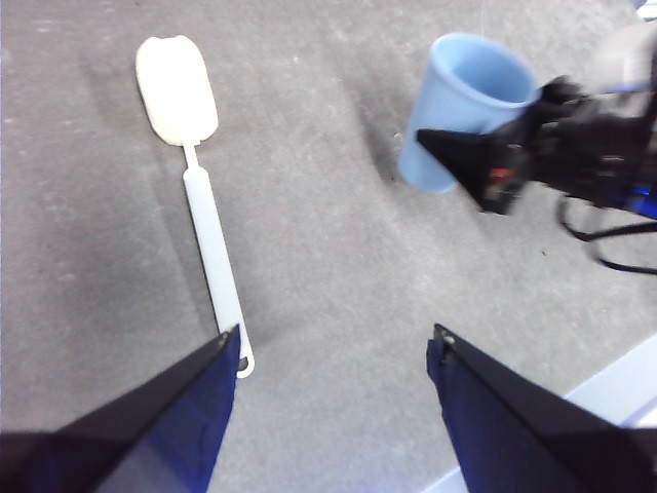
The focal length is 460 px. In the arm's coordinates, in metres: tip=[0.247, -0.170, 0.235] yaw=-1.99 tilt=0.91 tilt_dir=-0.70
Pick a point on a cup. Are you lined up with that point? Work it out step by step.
Cup: pixel (453, 98)
Spot straight below the gripper: (228, 439)
Error right in the picture ≈ 0.121 m
Error up in the picture ≈ 0.219 m
Picture right, in the arm's axes = (cos(yaw), sin(yaw)) = (cos(-1.99), sin(-1.99)) = (-0.407, -0.913)
Picture up, in the arm's axes = (-sin(yaw), cos(yaw)) = (0.913, -0.407)
Move = error right × picture right + error up × picture up = 0.121 × (-0.407, -0.913) + 0.219 × (0.913, -0.407) = (0.151, -0.200) m
Goal = tip + move = (0.247, -0.170) + (0.151, -0.200) = (0.398, -0.370) m
Distance to move = √(0.151² + (-0.200)²) = 0.251 m
Lined up (within 0.02 m)? 0.251 ≥ 0.02, so no
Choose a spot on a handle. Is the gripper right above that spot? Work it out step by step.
Handle: pixel (229, 315)
Spot straight below the gripper: (228, 439)
Error right in the picture ≈ -0.010 m
Error up in the picture ≈ 0.081 m
Picture right, in the arm's axes = (cos(yaw), sin(yaw)) = (cos(-1.99), sin(-1.99)) = (-0.407, -0.913)
Picture up, in the arm's axes = (-sin(yaw), cos(yaw)) = (0.913, -0.407)
Move = error right × picture right + error up × picture up = -0.010 × (-0.407, -0.913) + 0.081 × (0.913, -0.407) = (0.078, -0.024) m
Goal = tip + move = (0.247, -0.170) + (0.078, -0.024) = (0.325, -0.194) m
Distance to move = √(0.078² + (-0.024)²) = 0.082 m
Lined up (within 0.02 m)? 0.082 ≥ 0.02, so no
